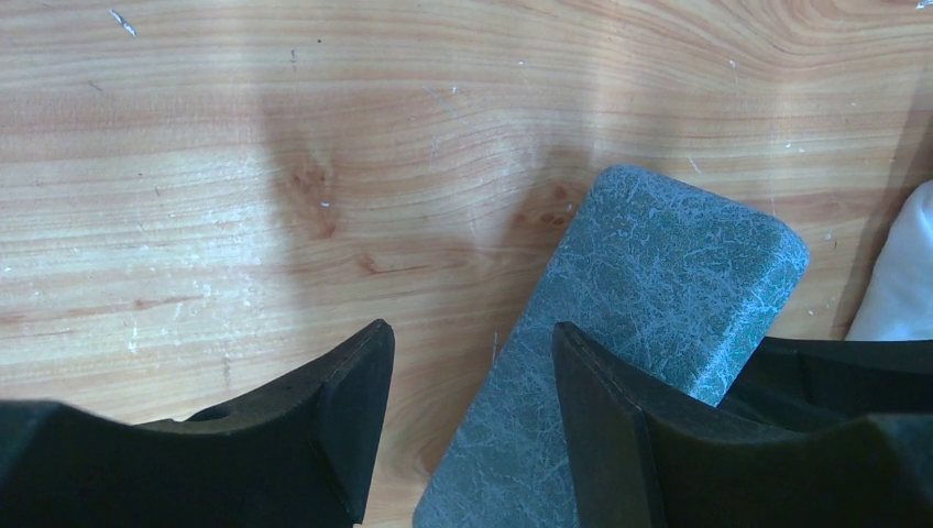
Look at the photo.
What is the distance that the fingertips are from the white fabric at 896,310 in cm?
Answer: 21.8cm
